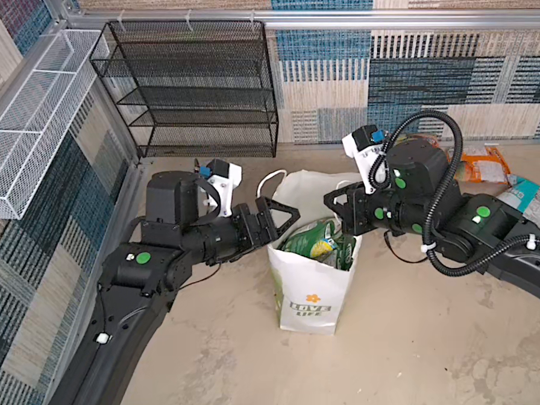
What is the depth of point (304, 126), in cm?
123.1
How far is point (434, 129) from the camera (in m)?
1.265
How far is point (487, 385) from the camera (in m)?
0.846
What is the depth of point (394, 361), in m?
0.872
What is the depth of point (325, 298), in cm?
78.0
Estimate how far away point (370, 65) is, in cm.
110.5
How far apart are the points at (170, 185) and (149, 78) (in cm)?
67.2
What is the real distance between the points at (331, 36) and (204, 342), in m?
0.706
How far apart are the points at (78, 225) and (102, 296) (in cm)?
60.9
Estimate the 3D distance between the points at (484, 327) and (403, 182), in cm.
51.4
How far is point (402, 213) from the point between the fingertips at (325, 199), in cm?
16.3
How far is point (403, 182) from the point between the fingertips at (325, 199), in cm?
19.9
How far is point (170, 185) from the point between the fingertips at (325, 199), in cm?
25.1
